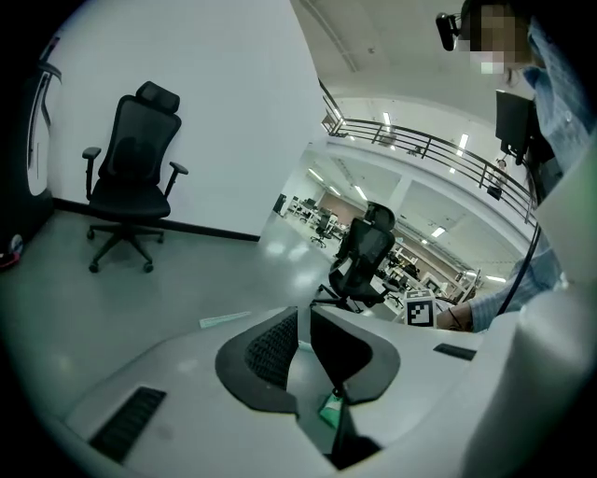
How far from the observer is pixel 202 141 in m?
0.962

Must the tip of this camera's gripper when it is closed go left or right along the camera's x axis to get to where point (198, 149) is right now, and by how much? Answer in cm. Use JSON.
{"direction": "left", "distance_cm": 93.7}

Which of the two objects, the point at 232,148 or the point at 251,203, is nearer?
the point at 232,148

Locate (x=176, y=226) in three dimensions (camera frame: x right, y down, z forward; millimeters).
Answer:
(-1309, -127, 1198)

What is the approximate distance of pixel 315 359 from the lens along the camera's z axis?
0.840 m

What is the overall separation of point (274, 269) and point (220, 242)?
74.2cm

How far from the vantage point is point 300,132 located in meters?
1.526

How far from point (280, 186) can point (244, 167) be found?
1.842 feet

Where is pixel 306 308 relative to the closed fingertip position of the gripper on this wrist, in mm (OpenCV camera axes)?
(44, 664, 1243)

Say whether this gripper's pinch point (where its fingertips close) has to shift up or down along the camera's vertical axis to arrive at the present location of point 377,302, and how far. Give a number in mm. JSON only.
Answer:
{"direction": "down", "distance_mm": 556}

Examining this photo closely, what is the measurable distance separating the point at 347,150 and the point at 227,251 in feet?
12.566

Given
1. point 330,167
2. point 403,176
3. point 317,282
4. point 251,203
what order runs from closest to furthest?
point 251,203
point 317,282
point 403,176
point 330,167

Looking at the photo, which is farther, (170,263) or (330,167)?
(330,167)

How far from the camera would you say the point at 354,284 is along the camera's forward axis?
1160 mm

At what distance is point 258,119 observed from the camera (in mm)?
1151

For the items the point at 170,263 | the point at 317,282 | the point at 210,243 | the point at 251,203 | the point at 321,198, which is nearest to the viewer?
the point at 170,263

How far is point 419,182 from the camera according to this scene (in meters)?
2.274

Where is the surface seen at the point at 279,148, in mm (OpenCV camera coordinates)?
(-261, -1063, 1499)

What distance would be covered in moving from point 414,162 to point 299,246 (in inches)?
122.30

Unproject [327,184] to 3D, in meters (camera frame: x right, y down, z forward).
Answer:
(1.022, -2.089, 5.194)

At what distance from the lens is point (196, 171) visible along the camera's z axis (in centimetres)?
107.3

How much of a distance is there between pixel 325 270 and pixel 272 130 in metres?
2.363

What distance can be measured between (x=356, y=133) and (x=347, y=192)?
217.0 centimetres

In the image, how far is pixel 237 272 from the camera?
4.237 feet

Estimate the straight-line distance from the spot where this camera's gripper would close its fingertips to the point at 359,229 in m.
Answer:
1.214

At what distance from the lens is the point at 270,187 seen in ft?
5.708

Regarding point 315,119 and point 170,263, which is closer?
point 170,263
